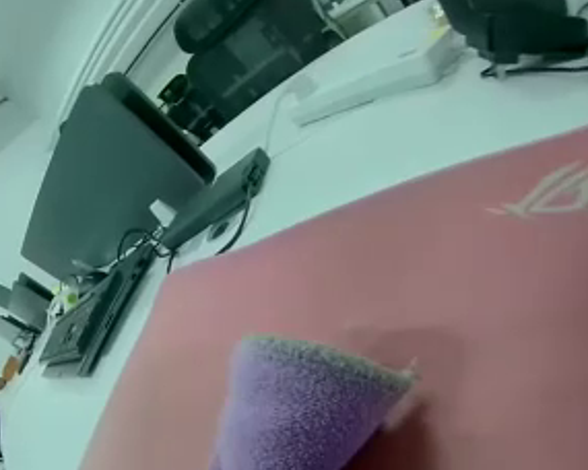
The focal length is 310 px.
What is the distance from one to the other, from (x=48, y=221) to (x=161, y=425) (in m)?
0.709

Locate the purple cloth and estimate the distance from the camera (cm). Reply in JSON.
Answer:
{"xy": [300, 407], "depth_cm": 7.8}

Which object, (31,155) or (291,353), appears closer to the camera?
(291,353)

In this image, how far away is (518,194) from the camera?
0.476 feet

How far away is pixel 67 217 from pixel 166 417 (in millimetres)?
635

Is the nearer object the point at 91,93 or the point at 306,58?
the point at 91,93

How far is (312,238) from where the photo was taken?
23.0 cm

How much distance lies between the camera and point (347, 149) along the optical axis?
313 mm

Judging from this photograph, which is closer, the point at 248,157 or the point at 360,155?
the point at 360,155

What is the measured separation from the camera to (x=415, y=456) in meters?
0.088

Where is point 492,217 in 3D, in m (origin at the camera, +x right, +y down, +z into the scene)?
(0.097, -0.013, 0.146)

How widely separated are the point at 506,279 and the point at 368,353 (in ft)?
0.224

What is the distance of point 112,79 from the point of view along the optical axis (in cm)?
41.9

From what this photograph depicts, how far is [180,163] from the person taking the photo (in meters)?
0.477

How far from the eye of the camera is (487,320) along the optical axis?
0.112m

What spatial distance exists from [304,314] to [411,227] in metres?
0.079

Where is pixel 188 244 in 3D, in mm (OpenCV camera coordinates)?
(-149, 9, 437)

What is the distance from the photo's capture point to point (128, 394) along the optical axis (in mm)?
245
